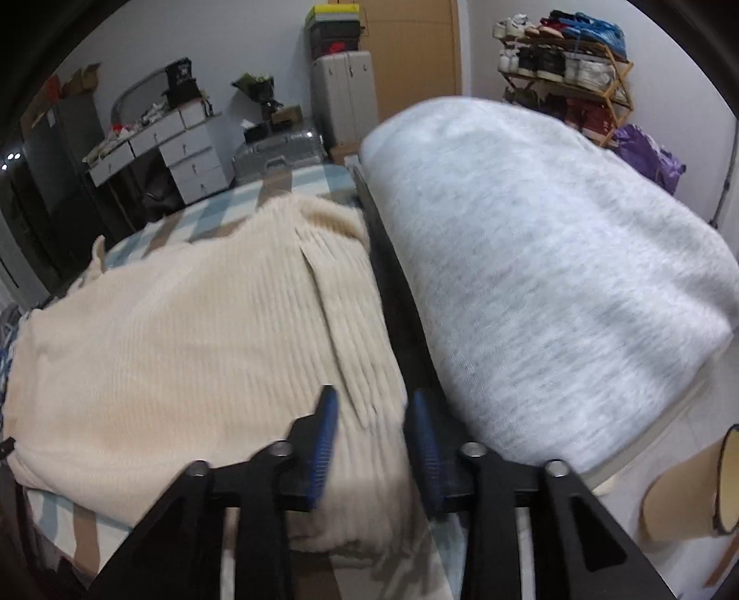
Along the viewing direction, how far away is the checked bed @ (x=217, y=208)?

41.0 centimetres

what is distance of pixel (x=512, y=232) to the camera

9.1 centimetres

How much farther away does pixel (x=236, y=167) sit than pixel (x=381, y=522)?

95.5 centimetres

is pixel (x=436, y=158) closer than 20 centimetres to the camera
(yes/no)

yes

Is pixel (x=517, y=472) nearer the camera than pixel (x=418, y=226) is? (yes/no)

yes

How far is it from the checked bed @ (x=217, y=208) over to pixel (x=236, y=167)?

86.6 centimetres

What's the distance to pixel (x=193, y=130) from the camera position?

95.7 centimetres

